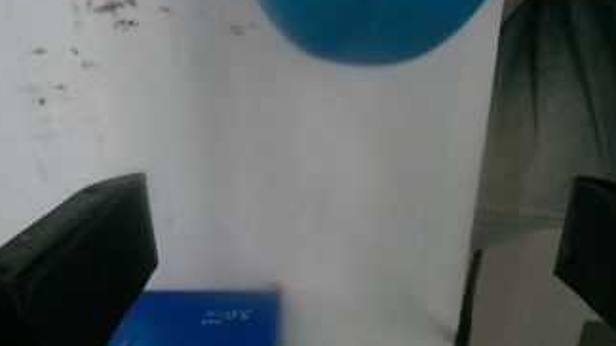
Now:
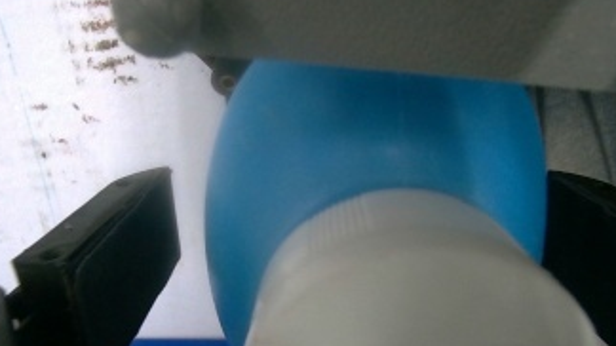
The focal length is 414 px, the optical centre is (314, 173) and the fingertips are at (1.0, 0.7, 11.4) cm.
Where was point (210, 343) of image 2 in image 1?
[209, 294]
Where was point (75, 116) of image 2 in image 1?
[73, 62]
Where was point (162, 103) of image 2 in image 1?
[164, 49]
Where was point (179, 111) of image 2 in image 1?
[181, 57]
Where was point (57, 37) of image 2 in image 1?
out of view
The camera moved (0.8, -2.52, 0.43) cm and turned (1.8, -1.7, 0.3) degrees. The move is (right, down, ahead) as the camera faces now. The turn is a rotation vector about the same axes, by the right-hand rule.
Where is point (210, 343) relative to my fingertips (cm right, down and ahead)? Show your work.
Match in image 1: (209, 294)
Lens distortion: small
Corrected for the turn = (209, 294) rotated by (-1.8, 1.7, -0.3) degrees = (222, 308)
Parallax in y = 308 - 343 = -35 px
Pixels from centre = 308 - 173 = 135 px
Depth = (focal length × move down - pixels from centre × move ahead) / parallax = (414 × (-2.52) - 135 × 0.43) / (-35) = (-1043.28 - 58.05) / (-35) = -1101.33 / (-35) = 31.5 cm
Right of the camera ≈ -8.0 cm
Down from the camera ≈ 13.0 cm
From the fingertips = (right, down, depth) - fingertips = (-8.0, 13.0, 31.5) - (1.0, 0.7, 11.4) = (-9.0, 12.3, 20.1) cm
If I closed now, would that point be between the fingertips? no
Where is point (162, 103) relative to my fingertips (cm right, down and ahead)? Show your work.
Match in image 1: (164, 49)
Lens distortion: small
Corrected for the turn = (164, 49) rotated by (-1.8, 1.7, -0.3) degrees = (178, 65)
Parallax in y = 65 - 103 = -38 px
Pixels from centre = 65 - 173 = -108 px
Depth = (focal length × move down - pixels from centre × move ahead) / parallax = (414 × (-2.52) - (-108) × 0.43) / (-38) = (-1043.28 - (-46.44)) / (-38) = -996.84 / (-38) = 26.2 cm
Right of the camera = (x - centre x) × depth / focal length = (162 - 314) × 26.2 / 414 = -9.6 cm
Down from the camera = (y - centre y) × depth / focal length = (103 - 173) × 26.2 / 414 = -4.4 cm
From the fingertips = (right, down, depth) - fingertips = (-9.6, -4.4, 26.2) - (1.0, 0.7, 11.4) = (-10.6, -5.1, 14.8) cm
If I closed now, would that point be between the fingertips? no
